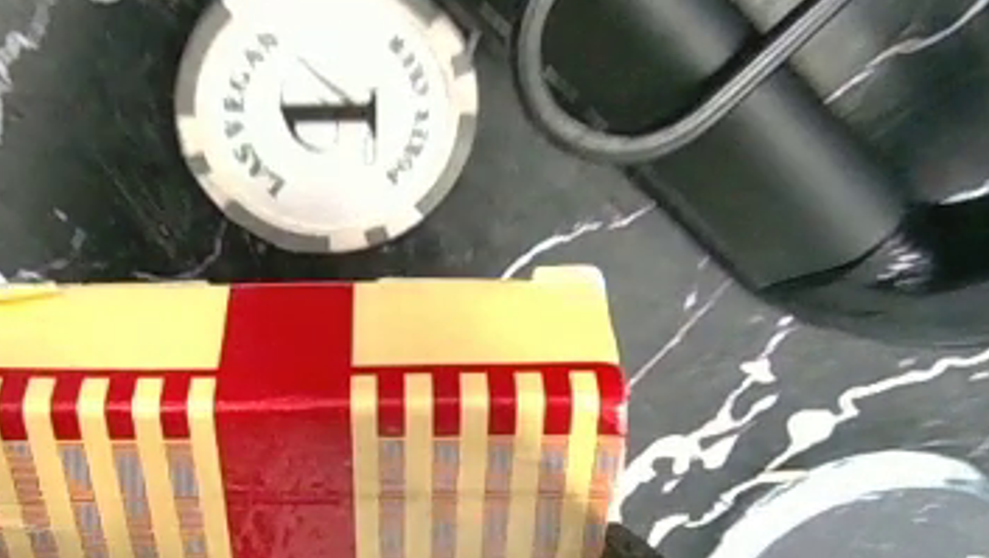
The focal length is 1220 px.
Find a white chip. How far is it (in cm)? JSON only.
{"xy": [323, 96], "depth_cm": 16.0}
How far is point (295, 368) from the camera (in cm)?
11.7
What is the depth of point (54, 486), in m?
0.120
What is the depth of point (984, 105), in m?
0.170
